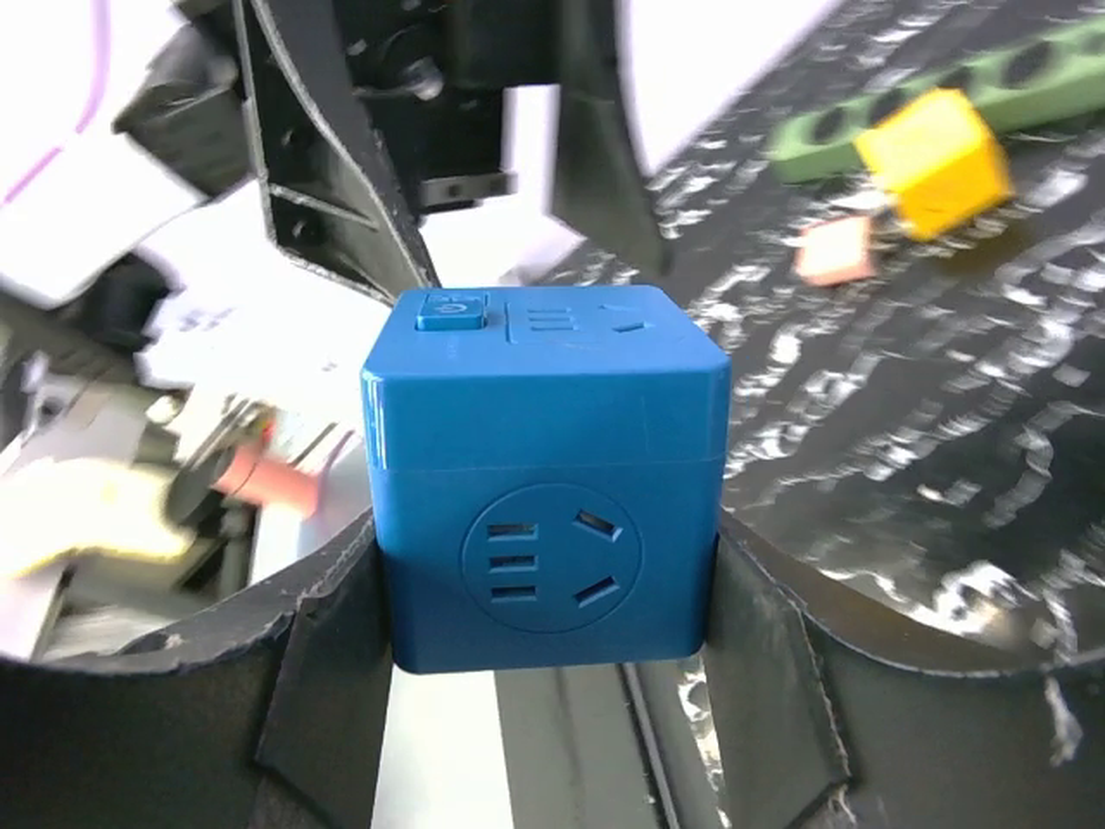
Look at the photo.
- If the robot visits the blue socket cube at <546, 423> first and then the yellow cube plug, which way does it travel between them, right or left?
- right
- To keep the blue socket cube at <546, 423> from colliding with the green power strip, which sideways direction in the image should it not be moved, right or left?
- right
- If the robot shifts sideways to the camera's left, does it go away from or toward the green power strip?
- away from
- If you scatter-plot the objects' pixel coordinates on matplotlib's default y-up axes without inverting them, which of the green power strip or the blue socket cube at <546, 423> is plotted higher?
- the blue socket cube
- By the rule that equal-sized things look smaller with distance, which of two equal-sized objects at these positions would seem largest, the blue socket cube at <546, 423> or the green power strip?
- the blue socket cube
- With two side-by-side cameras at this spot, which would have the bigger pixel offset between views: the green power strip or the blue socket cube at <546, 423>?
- the blue socket cube
